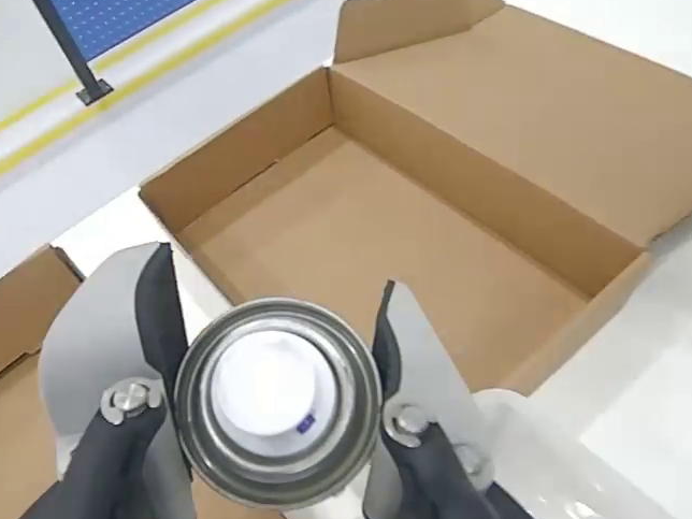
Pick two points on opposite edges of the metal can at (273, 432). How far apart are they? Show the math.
Actual span ≈ 4.5 cm
Endpoints: (264, 506), (290, 299)
Apparent span = √((290 - 264)² + (506 - 299)²) = 209 px
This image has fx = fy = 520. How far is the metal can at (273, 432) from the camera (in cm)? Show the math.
Depth = focal length · actual span / apparent span = 520 · 4.5 / 209 = 11.2 cm
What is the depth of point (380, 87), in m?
0.443
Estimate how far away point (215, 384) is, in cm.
11.0
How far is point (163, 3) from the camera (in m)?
2.175
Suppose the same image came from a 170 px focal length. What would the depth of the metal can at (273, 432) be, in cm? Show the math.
Depth = focal length · actual span / apparent span = 170 · 4.5 / 209 = 3.7 cm
